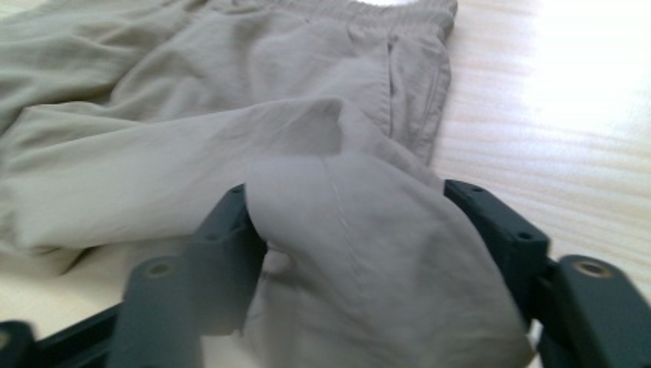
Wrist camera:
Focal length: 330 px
Q1. Which of the spot at [418, 68] and the cloth located at [369, 253] is at the front, depth-wise? (Use 'None' if it's out of view.)
A1. the cloth located at [369, 253]

Q2. So is the spot at [536, 32] further from the camera than 400 millimeters, would you say?
A2. no

